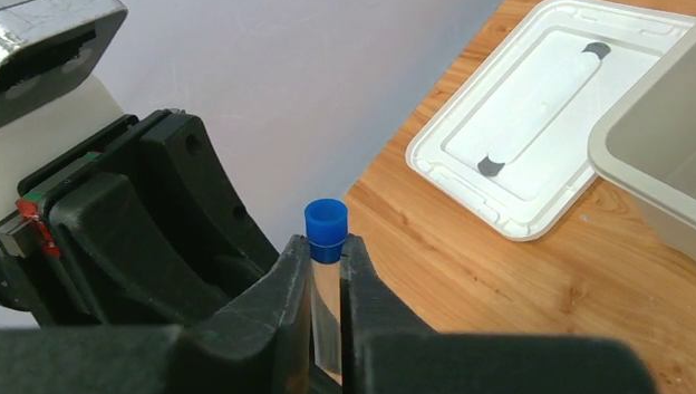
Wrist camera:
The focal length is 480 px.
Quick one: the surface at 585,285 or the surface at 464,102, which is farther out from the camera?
surface at 464,102
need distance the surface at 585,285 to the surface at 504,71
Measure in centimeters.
29.3
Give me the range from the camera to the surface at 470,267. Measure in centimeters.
49.6
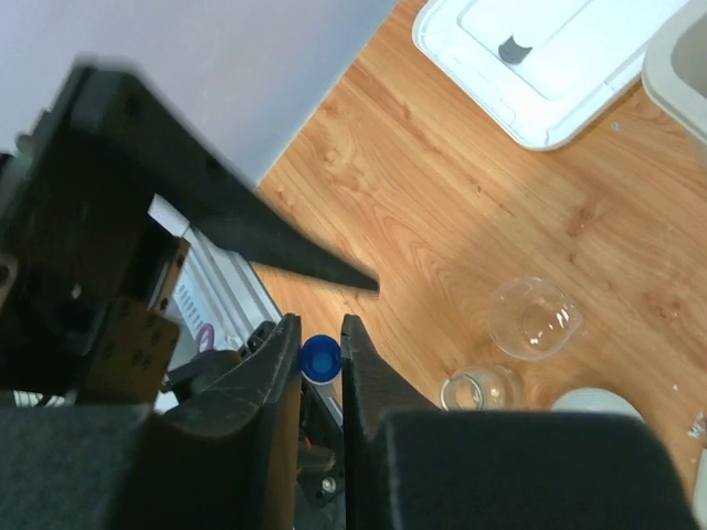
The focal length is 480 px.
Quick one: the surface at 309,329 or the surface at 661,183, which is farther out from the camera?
surface at 309,329
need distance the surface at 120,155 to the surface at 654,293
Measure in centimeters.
36.3
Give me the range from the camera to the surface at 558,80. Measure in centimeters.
41.1
